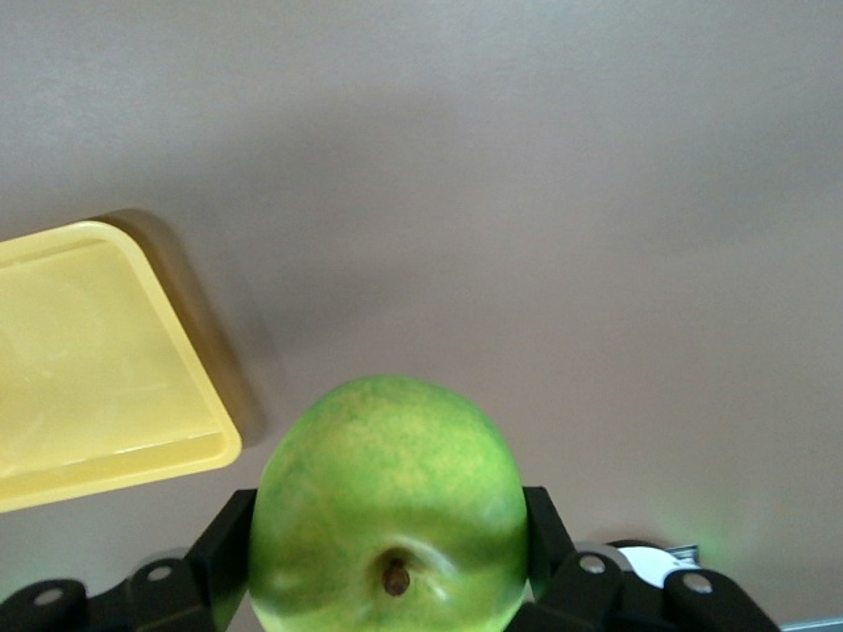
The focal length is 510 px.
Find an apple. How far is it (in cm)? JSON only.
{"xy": [390, 519], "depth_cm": 12.3}
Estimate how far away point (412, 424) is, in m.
0.134
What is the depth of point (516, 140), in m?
0.397
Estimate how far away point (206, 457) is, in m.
0.509
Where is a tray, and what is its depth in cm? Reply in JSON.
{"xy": [112, 404], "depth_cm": 50.1}
